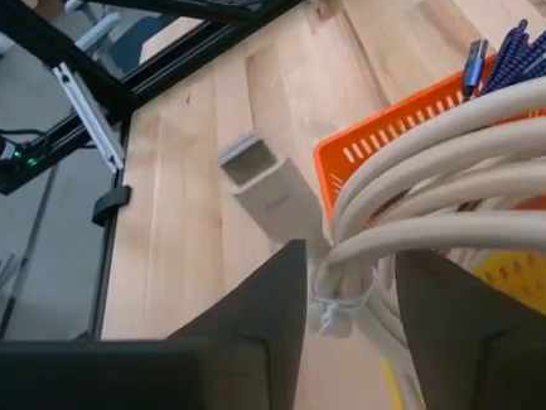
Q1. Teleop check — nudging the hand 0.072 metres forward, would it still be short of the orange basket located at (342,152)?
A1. Yes.

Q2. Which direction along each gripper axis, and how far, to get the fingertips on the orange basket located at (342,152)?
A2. Right: 0.007 metres; down: 0.021 metres; forward: 0.176 metres.

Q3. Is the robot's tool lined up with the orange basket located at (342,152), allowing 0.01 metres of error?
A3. No.

